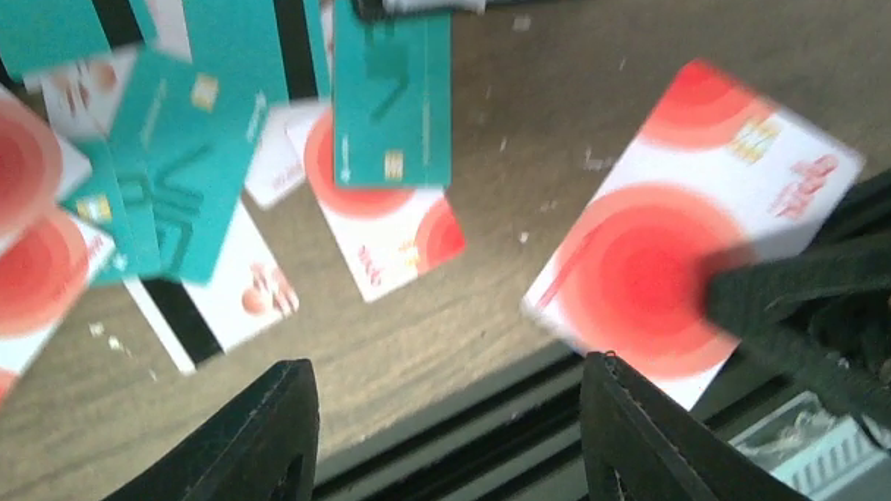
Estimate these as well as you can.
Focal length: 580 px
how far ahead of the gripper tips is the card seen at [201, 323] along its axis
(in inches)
4.6 in.
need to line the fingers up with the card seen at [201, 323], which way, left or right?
Left.
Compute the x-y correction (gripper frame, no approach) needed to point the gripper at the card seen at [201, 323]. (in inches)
Left by 4.0 in, down by 3.1 in.
